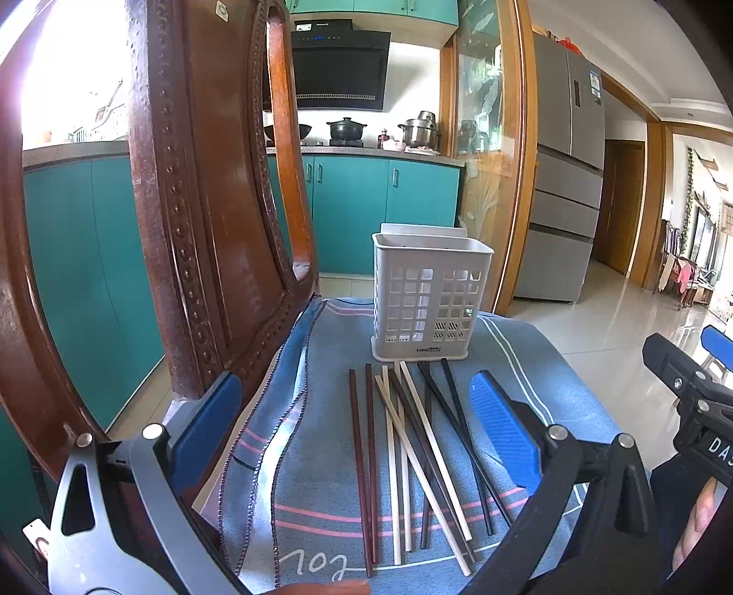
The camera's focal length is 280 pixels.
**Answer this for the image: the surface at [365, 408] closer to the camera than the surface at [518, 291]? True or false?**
True

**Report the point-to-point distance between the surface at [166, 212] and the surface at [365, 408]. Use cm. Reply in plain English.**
Around 25.6 centimeters, point to point.

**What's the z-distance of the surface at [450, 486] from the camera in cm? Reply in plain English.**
Maybe 18.6 centimeters.

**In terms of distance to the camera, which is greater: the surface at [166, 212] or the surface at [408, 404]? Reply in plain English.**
The surface at [408, 404], by depth.

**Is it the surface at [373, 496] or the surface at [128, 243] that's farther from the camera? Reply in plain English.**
Farther: the surface at [128, 243]

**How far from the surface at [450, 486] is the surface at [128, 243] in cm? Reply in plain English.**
My estimate is 91.6 centimeters.

